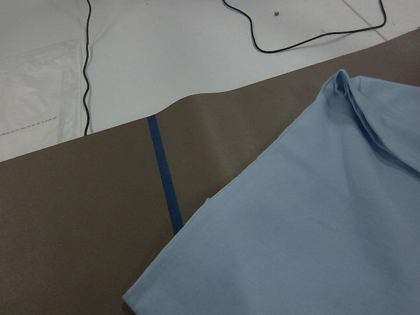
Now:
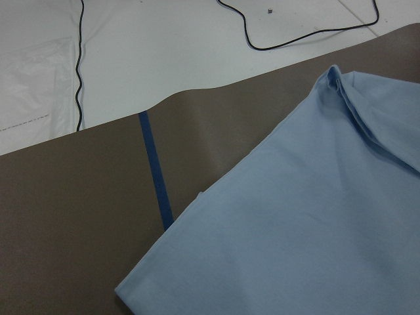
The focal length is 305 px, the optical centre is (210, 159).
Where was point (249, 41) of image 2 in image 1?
[255, 44]
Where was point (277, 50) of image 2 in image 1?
[284, 53]
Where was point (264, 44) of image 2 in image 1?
[271, 47]
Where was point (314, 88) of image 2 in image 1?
[321, 93]
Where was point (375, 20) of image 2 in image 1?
[382, 22]
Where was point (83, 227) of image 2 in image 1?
[92, 231]
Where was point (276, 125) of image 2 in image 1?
[283, 130]
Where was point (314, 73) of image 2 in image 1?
[321, 78]
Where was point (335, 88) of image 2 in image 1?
[343, 92]
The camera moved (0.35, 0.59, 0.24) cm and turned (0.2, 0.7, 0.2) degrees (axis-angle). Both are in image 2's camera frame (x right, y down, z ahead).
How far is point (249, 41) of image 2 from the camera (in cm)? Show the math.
Match in image 1: (255, 44)
Lens distortion: small
Without the rotation = (255, 44) rotated by (-0.2, -0.7, -0.2) degrees = (251, 45)
Disparity in y = 45 - 41 = 4 px, too small to triangulate
Depth: about 56.6 cm
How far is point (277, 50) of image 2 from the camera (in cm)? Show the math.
Match in image 1: (284, 53)
Lens distortion: small
Without the rotation = (284, 53) rotated by (-0.2, -0.7, -0.2) degrees = (280, 54)
Disparity in y = 54 - 50 = 4 px, too small to triangulate
Depth: about 54.3 cm
